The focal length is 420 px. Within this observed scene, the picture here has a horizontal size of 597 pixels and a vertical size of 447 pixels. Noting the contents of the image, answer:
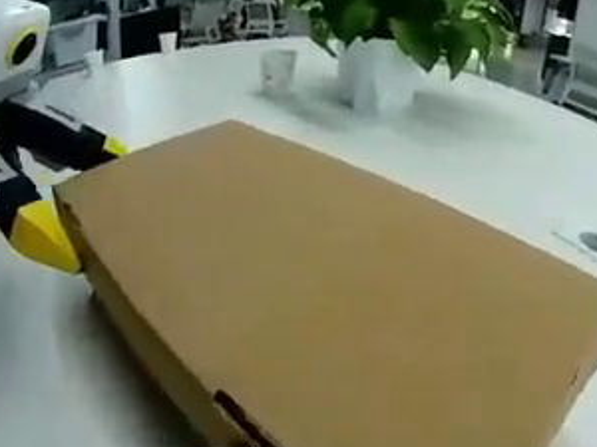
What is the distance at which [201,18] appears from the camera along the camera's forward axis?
525.0 cm

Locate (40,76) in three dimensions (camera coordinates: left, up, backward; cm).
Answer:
(138.0, 78.9, -181.5)

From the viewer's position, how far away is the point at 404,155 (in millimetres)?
512

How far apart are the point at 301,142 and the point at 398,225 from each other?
39.1cm

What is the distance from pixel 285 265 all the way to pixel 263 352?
0.144 ft

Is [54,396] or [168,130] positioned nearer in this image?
[54,396]

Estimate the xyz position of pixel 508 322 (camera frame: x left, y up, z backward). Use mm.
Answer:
(-70, -33, -125)

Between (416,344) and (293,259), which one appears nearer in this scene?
(416,344)

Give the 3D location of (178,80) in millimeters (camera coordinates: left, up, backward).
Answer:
(300, 347, -953)

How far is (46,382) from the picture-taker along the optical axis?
22.1 centimetres

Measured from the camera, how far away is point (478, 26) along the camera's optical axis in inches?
21.37

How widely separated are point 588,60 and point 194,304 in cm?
344.7

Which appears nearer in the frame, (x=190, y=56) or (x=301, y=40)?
(x=190, y=56)

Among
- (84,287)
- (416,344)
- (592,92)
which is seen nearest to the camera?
(416,344)

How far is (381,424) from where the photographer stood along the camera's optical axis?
0.324 ft

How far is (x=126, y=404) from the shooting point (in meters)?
0.211

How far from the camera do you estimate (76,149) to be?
0.279 metres

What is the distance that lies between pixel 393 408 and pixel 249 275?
0.076 meters

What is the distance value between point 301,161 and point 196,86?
2.410ft

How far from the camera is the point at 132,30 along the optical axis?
224.8cm

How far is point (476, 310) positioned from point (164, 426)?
0.559 ft

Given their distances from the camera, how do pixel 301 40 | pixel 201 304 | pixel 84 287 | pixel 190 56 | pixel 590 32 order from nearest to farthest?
pixel 201 304, pixel 84 287, pixel 190 56, pixel 301 40, pixel 590 32

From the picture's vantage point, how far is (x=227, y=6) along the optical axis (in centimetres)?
531.6
